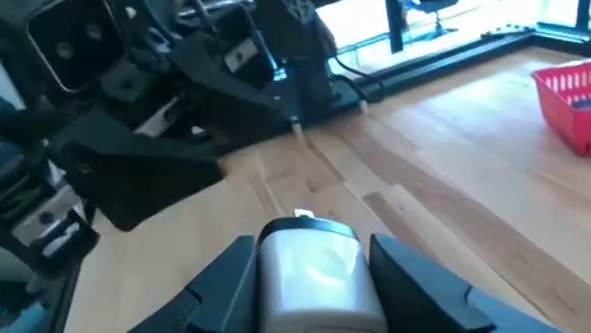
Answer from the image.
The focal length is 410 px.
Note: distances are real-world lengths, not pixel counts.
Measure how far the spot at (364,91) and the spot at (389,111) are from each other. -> 5.9 cm.
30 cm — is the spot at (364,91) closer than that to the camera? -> No.
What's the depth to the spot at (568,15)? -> 325.9 cm.
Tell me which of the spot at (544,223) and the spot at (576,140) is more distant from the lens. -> The spot at (576,140).
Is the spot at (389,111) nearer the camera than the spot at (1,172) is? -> No.
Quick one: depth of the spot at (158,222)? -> 49.7 cm.
